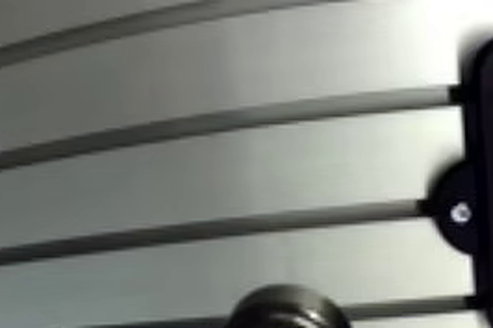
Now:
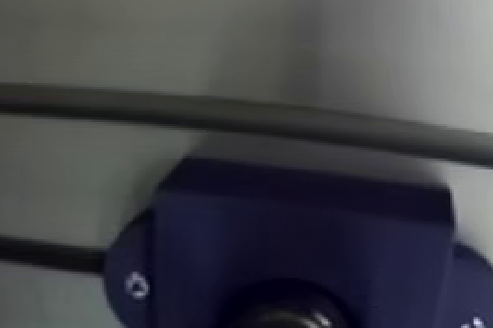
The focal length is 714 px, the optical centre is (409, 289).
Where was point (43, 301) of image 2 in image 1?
out of view
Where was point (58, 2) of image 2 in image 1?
out of view
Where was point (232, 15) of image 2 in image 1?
out of view
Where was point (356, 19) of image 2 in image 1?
out of view
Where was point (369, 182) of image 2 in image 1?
out of view
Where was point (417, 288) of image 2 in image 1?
out of view
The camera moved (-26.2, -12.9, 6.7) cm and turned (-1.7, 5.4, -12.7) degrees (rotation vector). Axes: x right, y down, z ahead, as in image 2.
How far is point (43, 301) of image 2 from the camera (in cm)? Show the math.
Same point in image 1: out of view, so can't triangulate
Estimated depth ~ 21.1 cm
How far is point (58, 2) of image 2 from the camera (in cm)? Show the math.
Same point in image 1: out of view, so can't triangulate
Estimated depth ~ 16.4 cm
